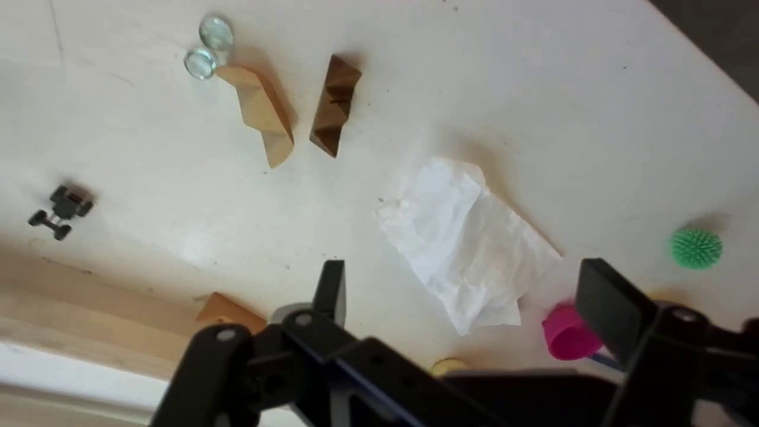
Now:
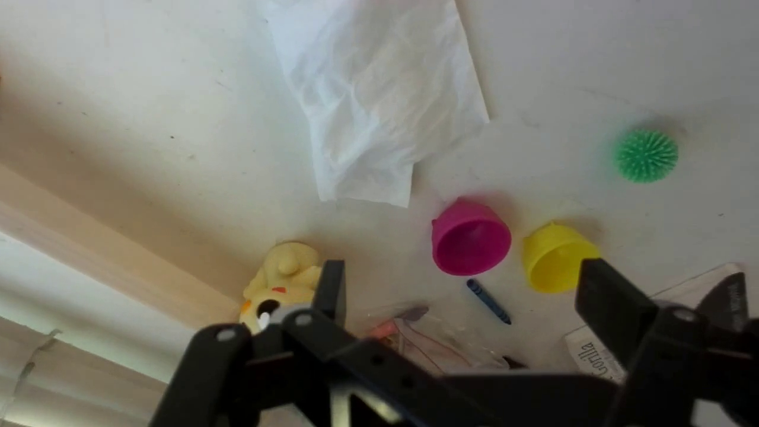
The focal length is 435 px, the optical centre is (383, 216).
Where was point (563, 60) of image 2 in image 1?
[603, 210]
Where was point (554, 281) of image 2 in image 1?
hidden
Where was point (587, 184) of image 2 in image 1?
[658, 268]
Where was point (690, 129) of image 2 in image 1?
[730, 213]
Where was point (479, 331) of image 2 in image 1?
hidden
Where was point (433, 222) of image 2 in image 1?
[542, 323]
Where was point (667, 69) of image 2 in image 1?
[689, 187]
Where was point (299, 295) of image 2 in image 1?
hidden
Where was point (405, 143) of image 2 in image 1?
[508, 293]
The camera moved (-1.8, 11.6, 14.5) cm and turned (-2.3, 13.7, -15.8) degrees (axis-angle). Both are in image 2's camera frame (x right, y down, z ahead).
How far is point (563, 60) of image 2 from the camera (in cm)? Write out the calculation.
Match in image 1: (603, 210)
Lens distortion: small
With the camera's turn undone = (603, 210) rotated by (2.3, -13.7, 15.8) degrees = (482, 235)
Shift in y = 235 - 60 = 175 px
Pixels from centre = 235 - 216 = 19 px
Depth = (focal length * move down - pixels from centre * move ahead) / shift = (435 * 11.6 - 19 * 14.5) / 175 = (5046 - 275.5) / 175 = 4770.5 / 175 = 27.3 cm
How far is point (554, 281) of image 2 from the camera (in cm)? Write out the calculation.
Match in image 1: hidden, so can't triangulate
Depth by eye: about 36.6 cm
